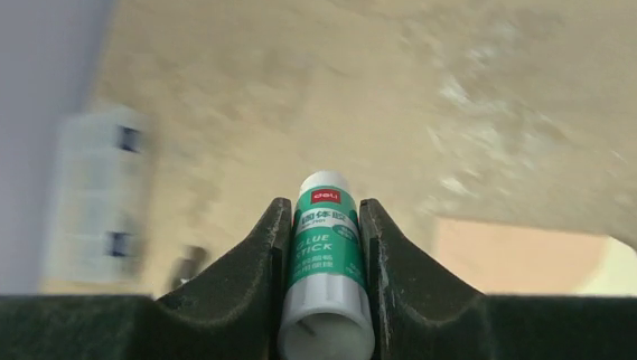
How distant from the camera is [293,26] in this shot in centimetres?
47.6

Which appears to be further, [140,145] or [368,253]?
[140,145]

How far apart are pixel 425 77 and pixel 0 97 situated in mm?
568

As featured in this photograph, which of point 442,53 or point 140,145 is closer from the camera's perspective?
point 442,53

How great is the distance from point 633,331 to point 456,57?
0.363 m

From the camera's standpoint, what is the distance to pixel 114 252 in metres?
0.539

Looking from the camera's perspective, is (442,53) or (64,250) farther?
(64,250)

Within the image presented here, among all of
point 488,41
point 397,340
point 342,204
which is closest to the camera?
point 397,340

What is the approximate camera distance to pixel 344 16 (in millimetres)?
441

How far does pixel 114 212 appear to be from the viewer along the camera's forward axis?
547 millimetres

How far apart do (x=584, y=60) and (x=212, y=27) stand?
0.393 m

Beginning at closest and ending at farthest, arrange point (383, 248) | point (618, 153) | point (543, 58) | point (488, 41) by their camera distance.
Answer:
point (383, 248) < point (618, 153) < point (543, 58) < point (488, 41)

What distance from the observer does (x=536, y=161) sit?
1.068 ft

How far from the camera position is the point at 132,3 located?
660 millimetres

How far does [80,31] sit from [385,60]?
0.510 meters

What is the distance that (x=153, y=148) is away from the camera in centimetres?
58.3

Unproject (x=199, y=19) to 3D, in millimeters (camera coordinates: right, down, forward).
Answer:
(-139, -189, 567)

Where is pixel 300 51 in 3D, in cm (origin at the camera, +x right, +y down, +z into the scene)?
(-1.7, -12.4, 46.6)

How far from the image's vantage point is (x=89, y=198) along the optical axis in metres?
0.581

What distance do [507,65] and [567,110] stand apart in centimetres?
5.4

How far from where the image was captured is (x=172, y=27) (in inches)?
23.42

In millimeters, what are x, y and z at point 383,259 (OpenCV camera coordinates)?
(13, 16, 98)

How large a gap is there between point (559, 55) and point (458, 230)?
5.55 inches
